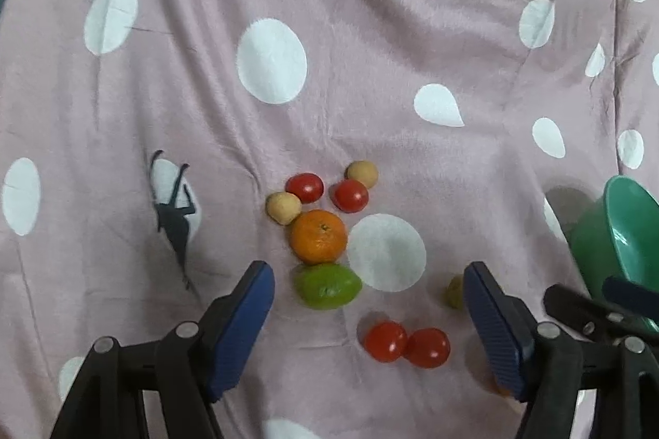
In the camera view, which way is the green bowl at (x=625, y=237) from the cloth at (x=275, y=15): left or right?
right

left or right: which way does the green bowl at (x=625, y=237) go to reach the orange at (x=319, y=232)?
left

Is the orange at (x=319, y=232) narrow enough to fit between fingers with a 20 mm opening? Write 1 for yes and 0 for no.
0

